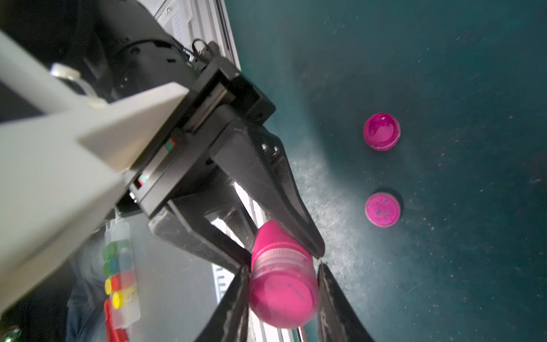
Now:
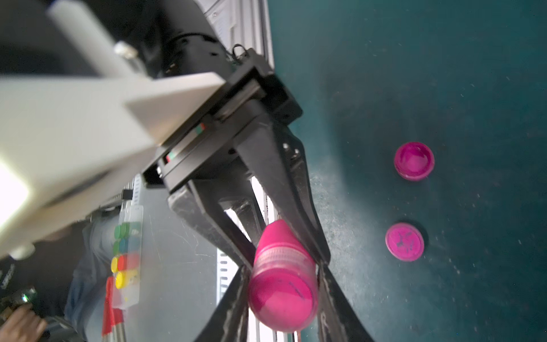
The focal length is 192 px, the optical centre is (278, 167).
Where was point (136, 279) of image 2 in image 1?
[134, 295]
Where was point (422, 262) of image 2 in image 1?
[401, 225]
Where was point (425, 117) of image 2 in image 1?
[388, 87]
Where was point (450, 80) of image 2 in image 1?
[407, 47]
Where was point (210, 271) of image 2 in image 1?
[206, 273]
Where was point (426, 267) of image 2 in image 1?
[404, 229]
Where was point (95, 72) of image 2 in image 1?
moved
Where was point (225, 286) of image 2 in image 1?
[223, 285]
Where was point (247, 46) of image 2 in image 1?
[207, 39]
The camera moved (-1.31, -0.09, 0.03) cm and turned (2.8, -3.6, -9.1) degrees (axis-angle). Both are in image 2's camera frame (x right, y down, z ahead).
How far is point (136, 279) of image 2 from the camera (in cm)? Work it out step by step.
Match in image 1: (134, 295)
Lens distortion: small, but non-square pixels can throw off triangulation
Depth ≈ 46.7 cm
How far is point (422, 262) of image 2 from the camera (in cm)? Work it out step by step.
Match in image 1: (401, 225)
Lens distortion: small
With the camera's turn undone = (401, 225) rotated by (-2.8, 3.6, 9.1) degrees = (409, 259)
Disparity in x = 409 − 422 = -13 px
Pixels from centre = 409 − 278 = 131 px
Depth = (focal length × move right − pixels from centre × move ahead) ÷ disparity = (192 × (-1.31) − 131 × 0.03) ÷ (-13) = (-251.52 − 3.93) ÷ (-13) = -255.45 ÷ (-13) = 19.6 cm
